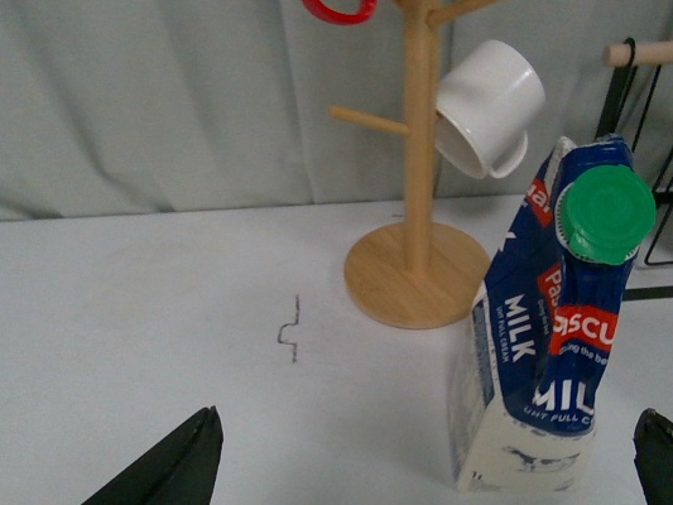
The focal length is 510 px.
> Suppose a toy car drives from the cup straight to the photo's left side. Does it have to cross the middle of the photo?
Yes.
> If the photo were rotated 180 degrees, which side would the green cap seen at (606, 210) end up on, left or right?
Left.
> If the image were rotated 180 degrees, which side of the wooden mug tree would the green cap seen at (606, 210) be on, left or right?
Left.
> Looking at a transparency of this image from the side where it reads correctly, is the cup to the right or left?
Right.
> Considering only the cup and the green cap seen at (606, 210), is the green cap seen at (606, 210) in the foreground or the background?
The foreground.
